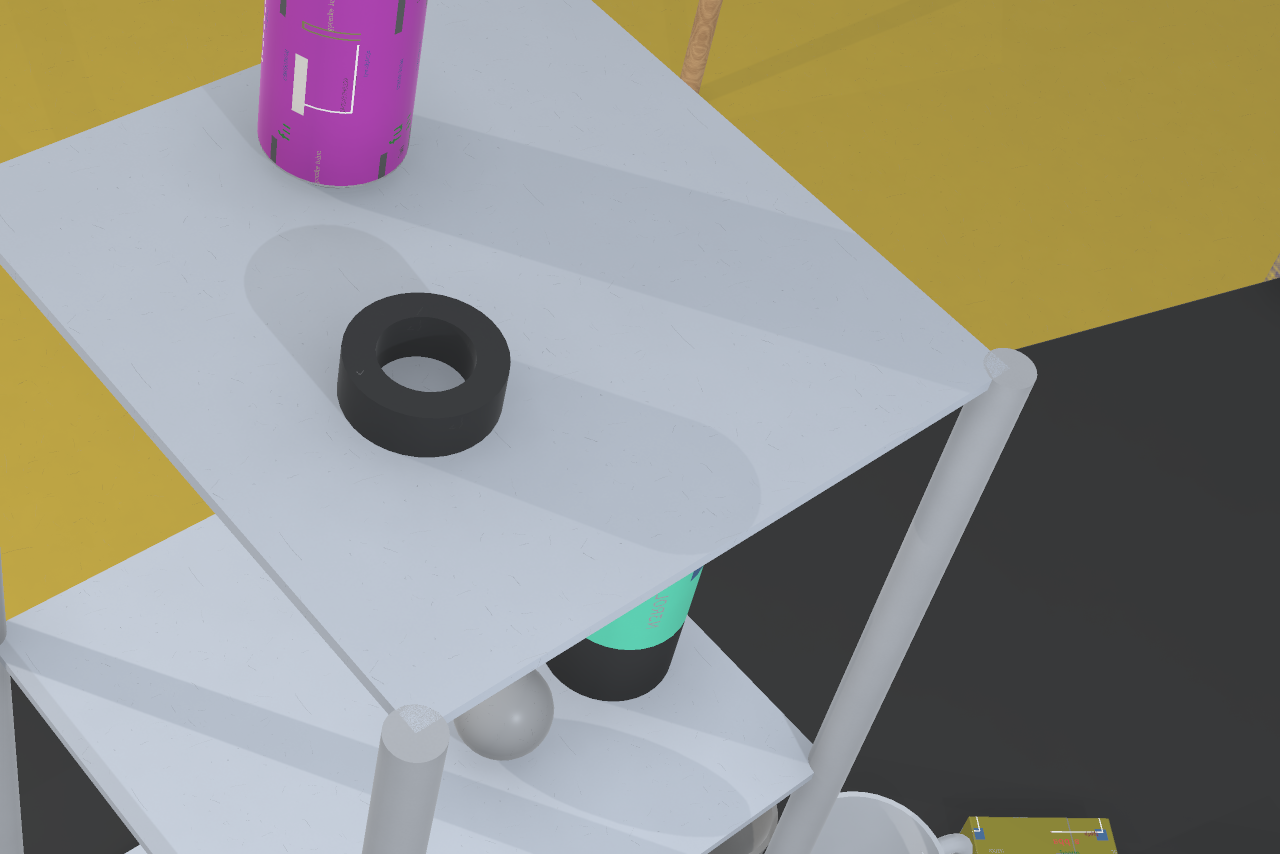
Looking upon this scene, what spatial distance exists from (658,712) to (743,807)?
2.25 inches

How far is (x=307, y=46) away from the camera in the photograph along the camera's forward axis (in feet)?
2.266

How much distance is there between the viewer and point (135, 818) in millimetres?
857

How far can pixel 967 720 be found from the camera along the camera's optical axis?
1291 mm

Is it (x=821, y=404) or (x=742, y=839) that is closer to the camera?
(x=821, y=404)

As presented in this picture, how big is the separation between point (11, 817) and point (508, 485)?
451 millimetres

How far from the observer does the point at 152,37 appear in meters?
2.614

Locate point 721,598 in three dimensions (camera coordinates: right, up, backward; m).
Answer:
(0.050, -0.106, -1.318)

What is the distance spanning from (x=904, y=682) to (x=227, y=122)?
0.682 metres

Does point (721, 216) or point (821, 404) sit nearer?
point (821, 404)

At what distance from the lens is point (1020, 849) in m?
1.204

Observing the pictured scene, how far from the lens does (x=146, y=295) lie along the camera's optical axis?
0.693m

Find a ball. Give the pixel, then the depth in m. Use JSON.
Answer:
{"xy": [509, 720], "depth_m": 0.876}

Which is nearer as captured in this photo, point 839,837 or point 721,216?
point 721,216

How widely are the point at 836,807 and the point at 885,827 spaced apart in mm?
32

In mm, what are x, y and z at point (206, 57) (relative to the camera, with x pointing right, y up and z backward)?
(-530, 452, -2608)

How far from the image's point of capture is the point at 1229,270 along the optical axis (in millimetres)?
2690

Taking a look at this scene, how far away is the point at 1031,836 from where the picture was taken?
1.211 metres
